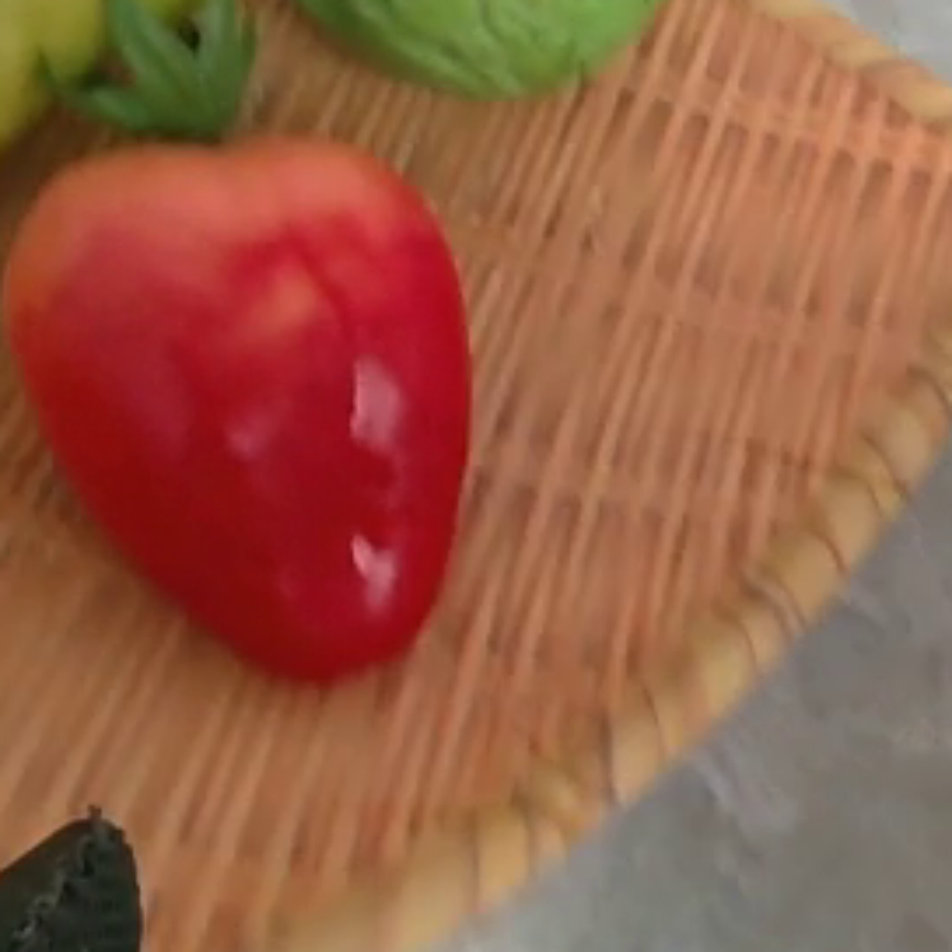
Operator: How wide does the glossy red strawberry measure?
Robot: Something like 5.5 centimetres.
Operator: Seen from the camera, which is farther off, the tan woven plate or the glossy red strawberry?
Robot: That would be the tan woven plate.
